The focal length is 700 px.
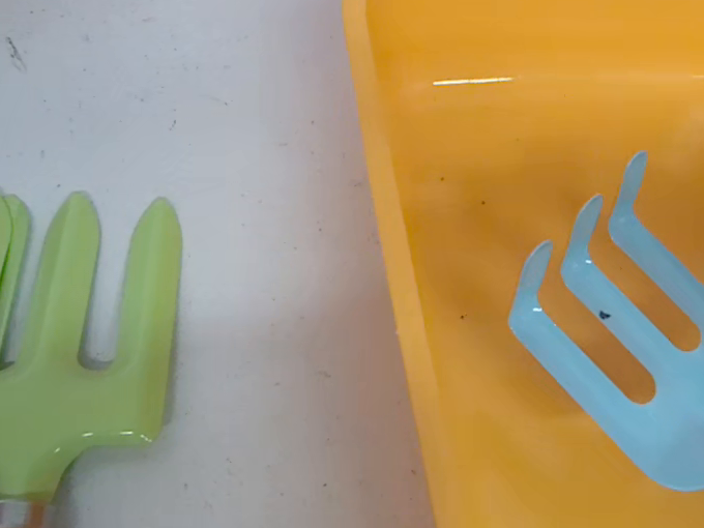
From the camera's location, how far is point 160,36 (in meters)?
0.32

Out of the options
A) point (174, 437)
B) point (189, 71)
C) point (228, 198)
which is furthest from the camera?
point (189, 71)

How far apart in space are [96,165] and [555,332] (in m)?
0.18

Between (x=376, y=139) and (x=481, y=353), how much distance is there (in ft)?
0.30

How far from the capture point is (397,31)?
284mm

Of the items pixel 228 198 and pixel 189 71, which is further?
pixel 189 71

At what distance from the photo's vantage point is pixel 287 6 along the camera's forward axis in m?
0.34

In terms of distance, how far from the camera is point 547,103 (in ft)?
1.05

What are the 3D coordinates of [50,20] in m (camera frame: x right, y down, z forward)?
(-0.113, -0.090, 0.319)

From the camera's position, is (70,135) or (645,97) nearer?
(70,135)

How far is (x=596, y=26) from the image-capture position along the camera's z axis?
0.999 ft

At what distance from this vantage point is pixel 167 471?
0.24 m

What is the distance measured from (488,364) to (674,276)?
0.254ft

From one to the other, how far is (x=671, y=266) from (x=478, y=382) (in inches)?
3.24

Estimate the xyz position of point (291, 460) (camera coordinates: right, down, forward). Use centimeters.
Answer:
(-1.8, 6.2, 24.4)

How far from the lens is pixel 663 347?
8.05 inches

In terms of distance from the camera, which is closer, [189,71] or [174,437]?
[174,437]

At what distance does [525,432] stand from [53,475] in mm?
150

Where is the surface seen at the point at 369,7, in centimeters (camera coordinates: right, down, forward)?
(0.9, -8.3, 25.3)

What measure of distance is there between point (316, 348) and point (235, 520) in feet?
0.20

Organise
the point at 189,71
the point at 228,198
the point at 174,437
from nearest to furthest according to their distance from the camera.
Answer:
the point at 174,437 → the point at 228,198 → the point at 189,71

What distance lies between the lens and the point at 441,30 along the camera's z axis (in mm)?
296

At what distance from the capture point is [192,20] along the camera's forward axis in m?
0.33
